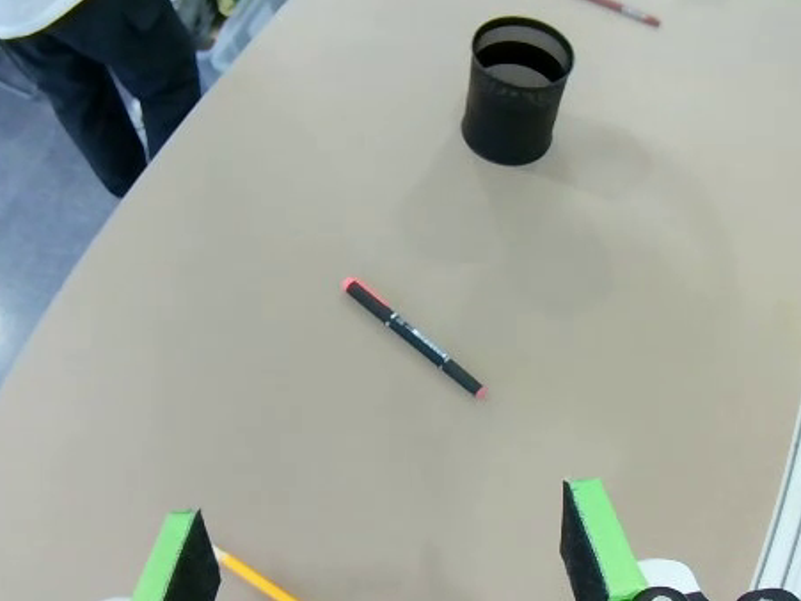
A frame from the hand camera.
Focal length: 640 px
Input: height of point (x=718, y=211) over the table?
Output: It's 0.0 cm up.
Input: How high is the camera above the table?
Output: It's 45.2 cm up.
